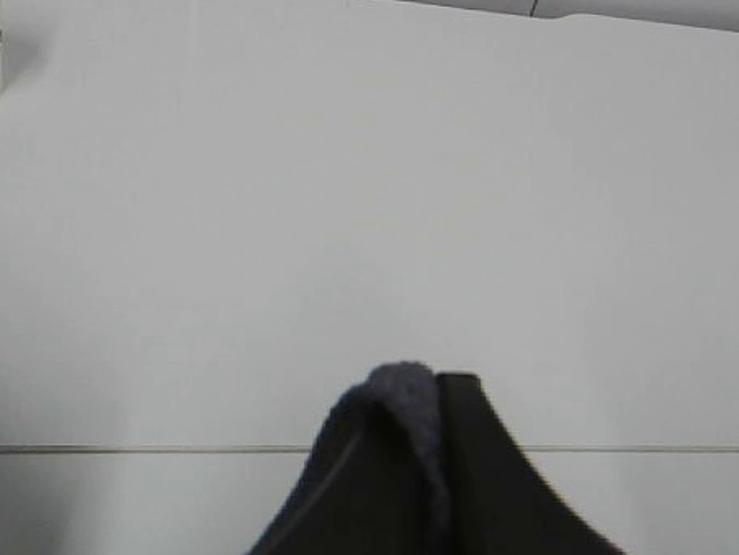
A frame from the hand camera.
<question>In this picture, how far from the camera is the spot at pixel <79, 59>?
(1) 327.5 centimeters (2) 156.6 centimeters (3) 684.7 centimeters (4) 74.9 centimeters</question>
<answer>4</answer>
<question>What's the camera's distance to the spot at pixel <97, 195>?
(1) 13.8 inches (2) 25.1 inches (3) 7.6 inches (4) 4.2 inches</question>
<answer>2</answer>
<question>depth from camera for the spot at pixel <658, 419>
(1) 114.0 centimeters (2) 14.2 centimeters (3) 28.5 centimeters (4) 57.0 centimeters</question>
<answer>4</answer>
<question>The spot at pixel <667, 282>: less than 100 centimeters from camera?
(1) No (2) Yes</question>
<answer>2</answer>
